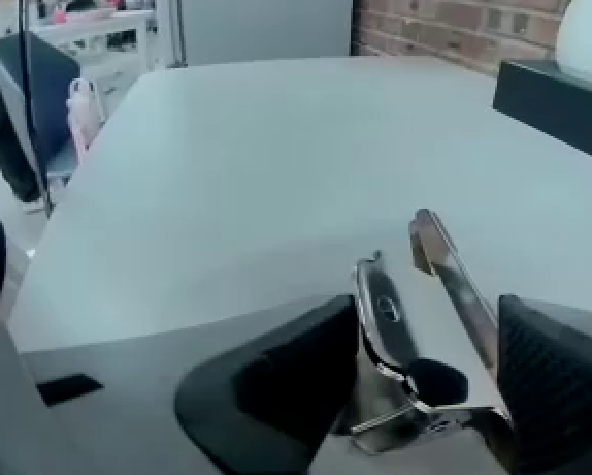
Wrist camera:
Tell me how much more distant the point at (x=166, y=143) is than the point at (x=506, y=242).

14.4 cm.

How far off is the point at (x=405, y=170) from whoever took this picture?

23.9 cm.

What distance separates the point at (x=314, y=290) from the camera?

16.7 cm.

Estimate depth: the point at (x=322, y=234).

19.5 cm.

